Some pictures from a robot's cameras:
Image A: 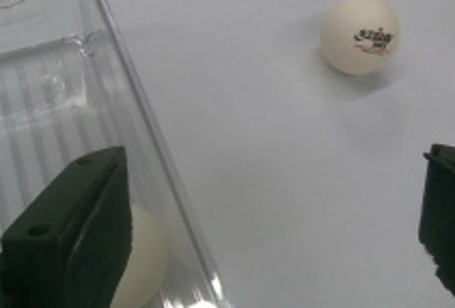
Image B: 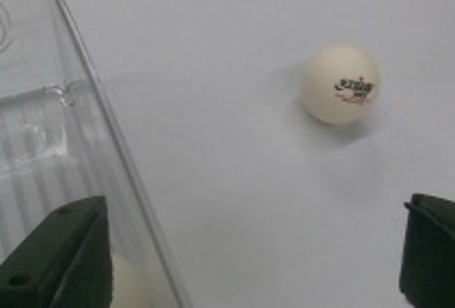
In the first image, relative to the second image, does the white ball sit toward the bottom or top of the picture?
top
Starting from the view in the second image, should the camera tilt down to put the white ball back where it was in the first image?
yes
